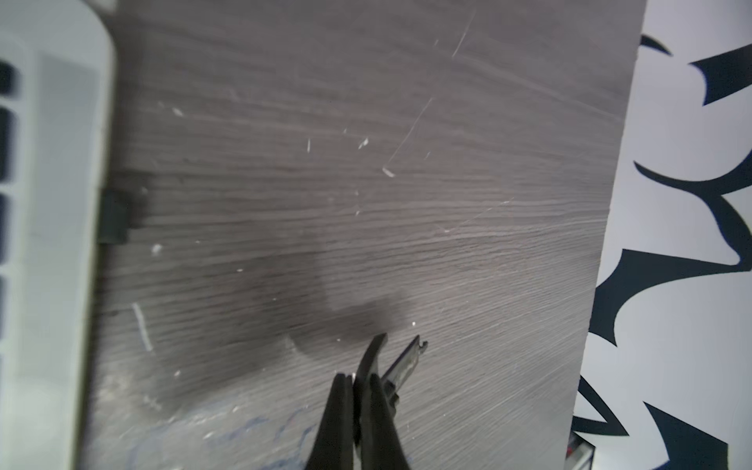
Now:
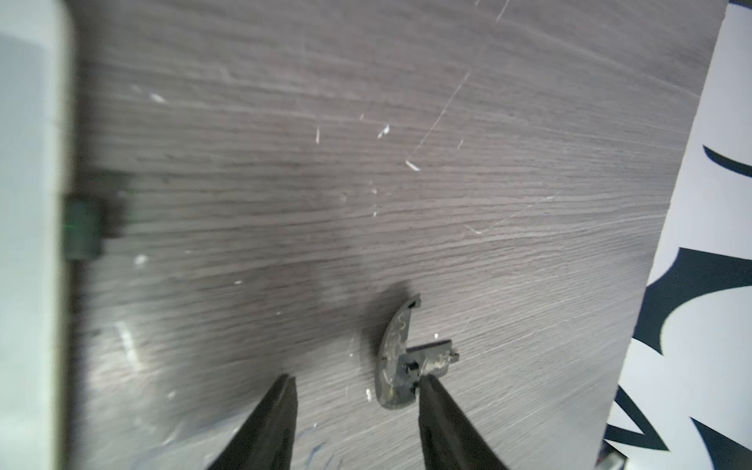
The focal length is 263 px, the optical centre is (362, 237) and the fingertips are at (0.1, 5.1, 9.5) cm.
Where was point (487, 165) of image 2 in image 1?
[451, 173]
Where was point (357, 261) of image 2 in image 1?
[343, 254]
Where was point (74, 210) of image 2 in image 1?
[107, 202]
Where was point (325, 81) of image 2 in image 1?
[315, 101]
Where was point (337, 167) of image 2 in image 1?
[325, 172]
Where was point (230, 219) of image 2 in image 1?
[234, 214]
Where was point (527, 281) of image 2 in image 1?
[491, 275]
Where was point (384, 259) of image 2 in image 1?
[366, 253]
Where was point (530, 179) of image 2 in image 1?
[489, 186]
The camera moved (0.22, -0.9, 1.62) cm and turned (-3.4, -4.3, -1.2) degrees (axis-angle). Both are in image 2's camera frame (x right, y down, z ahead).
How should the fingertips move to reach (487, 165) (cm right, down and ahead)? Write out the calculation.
Same point in image 1: (451, 173)
Lens distortion: small
With the camera's turn undone = (451, 173) rotated by (3.4, 4.3, 1.2) degrees = (477, 156)
Parallax in x = 477 - 487 = -10 px
Pixels from centre = 477 - 362 = 115 px
Depth = (focal length * move right - pixels from centre * move ahead) / parallax = (263 * 0.22 - 115 * 1.62) / (-10) = (57.86 - 186.3) / (-10) = -128.44 / (-10) = 12.8 cm
Right of the camera ≈ 6.1 cm
Down from the camera ≈ -3.3 cm
Offset = (right, down, depth) - fingertips = (6.1, -3.3, 12.8) - (0.1, 5.1, 9.5) = (6.0, -8.4, 3.3) cm
Would the fingertips close on that exact spot? no
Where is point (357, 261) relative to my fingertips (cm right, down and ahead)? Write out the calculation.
Same point in image 1: (343, 254)
Lens distortion: small
With the camera's turn undone = (343, 254) rotated by (3.4, 4.3, 1.2) degrees = (363, 238)
Parallax in y = 238 - 261 = -23 px
Pixels from centre = 238 - 237 = 1 px
Depth = (focal length * move down - pixels from centre * move ahead) / parallax = (263 * (-0.9) - 1 * 1.62) / (-23) = (-236.7 - 1.62) / (-23) = -238.32 / (-23) = 10.4 cm
Right of the camera = (x - centre x) * depth / focal length = (357 - 362) * 10.4 / 263 = -0.2 cm
Down from the camera = (y - centre y) * depth / focal length = (261 - 237) * 10.4 / 263 = 0.9 cm
Offset = (right, down, depth) - fingertips = (-0.2, 0.9, 10.4) - (0.1, 5.1, 9.5) = (-0.3, -4.2, 0.9) cm
Would the fingertips close on that exact spot? no
